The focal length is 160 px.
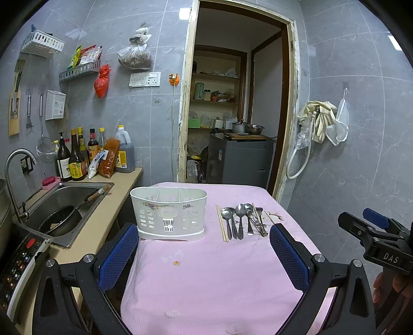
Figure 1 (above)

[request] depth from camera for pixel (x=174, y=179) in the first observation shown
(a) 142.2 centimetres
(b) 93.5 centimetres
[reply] (b) 93.5 centimetres
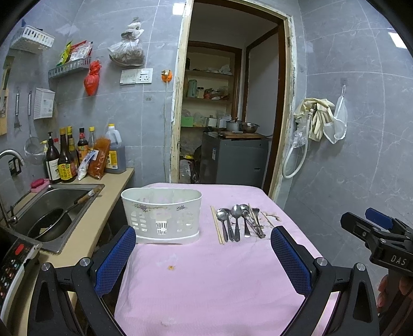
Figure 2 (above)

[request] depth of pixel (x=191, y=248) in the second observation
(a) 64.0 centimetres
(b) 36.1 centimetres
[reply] (b) 36.1 centimetres
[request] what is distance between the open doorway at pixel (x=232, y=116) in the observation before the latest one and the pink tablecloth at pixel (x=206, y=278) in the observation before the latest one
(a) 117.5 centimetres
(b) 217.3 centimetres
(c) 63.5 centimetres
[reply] (b) 217.3 centimetres
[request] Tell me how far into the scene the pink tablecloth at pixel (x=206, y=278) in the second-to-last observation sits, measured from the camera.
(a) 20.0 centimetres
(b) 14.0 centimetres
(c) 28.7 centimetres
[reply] (c) 28.7 centimetres
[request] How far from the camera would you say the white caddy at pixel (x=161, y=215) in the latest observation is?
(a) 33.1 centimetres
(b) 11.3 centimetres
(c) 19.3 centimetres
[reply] (a) 33.1 centimetres
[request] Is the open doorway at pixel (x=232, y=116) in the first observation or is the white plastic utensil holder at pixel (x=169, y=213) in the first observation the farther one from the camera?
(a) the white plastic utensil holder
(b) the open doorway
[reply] (b) the open doorway
